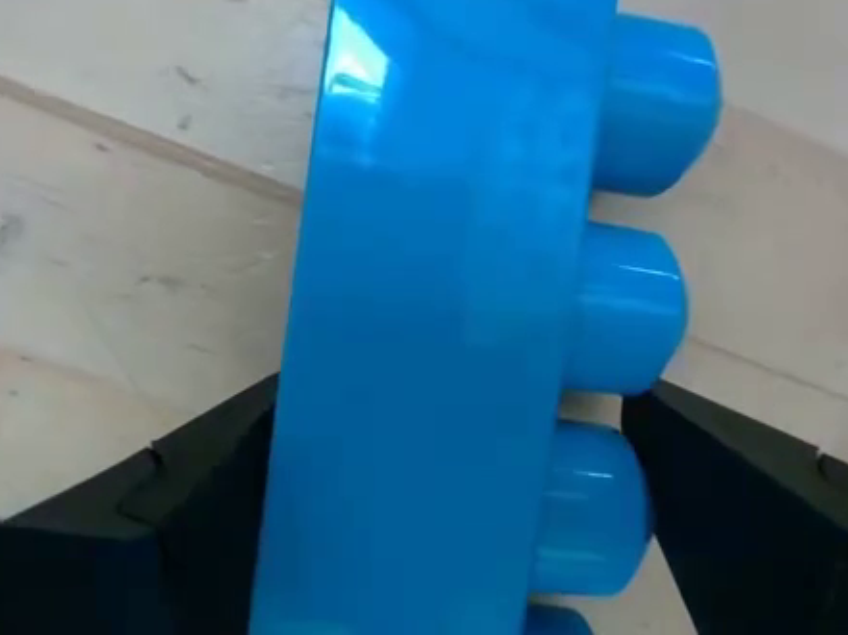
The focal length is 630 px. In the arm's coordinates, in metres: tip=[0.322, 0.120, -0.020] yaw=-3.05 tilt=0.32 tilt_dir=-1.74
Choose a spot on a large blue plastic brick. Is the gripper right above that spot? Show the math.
Large blue plastic brick: pixel (512, 97)
Where the gripper would land: (464, 401)
Gap right in the picture ≈ 0.000 m
Gap up in the picture ≈ 0.044 m
Picture right, in the arm's axes = (cos(yaw), sin(yaw)) = (cos(-3.05), sin(-3.05)) = (-0.996, -0.091)
Picture up, in the arm's axes = (-sin(yaw), cos(yaw)) = (0.091, -0.996)
Move = gap right · picture right + gap up · picture up = 0.000 · (-0.996, -0.091) + 0.044 · (0.091, -0.996) = (0.004, -0.044) m
Target = tip + move = (0.322, 0.120) + (0.004, -0.044) = (0.326, 0.076) m
Length of the move = √(0.004² + (-0.044)²) = 0.044 m
Lined up (within 0.02 m)? 0.044 ≥ 0.02, so no
